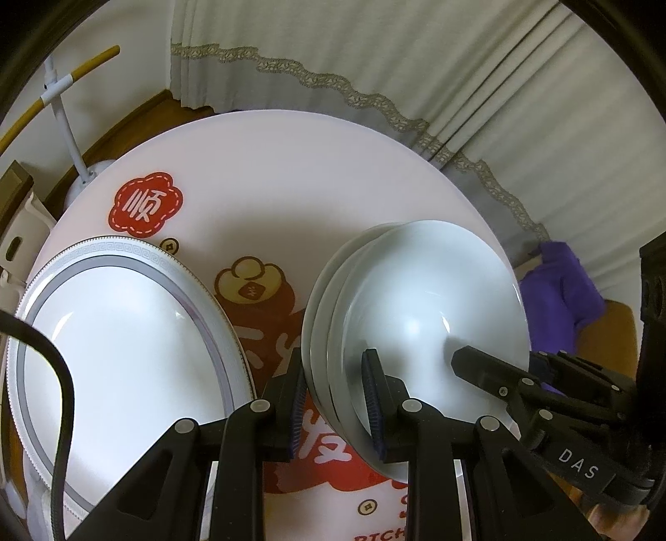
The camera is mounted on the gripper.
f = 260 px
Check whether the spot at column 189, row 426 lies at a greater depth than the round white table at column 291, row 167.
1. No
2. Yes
1
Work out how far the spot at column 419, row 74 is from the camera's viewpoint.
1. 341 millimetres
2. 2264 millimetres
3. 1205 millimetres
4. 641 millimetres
4
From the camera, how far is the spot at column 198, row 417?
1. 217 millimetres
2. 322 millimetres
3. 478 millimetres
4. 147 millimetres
4
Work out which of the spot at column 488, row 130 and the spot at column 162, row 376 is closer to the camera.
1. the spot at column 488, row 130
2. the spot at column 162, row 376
2
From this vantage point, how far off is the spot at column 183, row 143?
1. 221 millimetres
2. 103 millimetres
1
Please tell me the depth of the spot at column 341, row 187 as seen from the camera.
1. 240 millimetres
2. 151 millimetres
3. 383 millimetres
1
